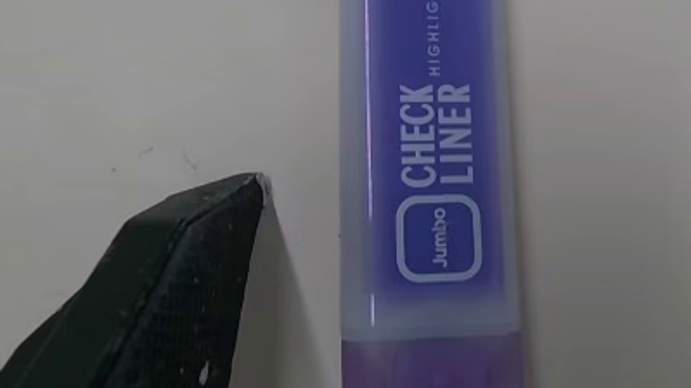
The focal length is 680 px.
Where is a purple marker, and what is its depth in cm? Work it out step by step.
Pixel: (433, 371)
Edges: (341, 180), (511, 175)
Apparent size = √((511 − 341)² + (180 − 175)²) = 170 px
Actual size ≈ 2.3 cm
Distance = focal length × actual size / apparent size = 680 × 2.3 / 170 = 9.2 cm
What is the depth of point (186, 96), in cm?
10.4
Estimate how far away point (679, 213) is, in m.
0.110
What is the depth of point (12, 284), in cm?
9.5
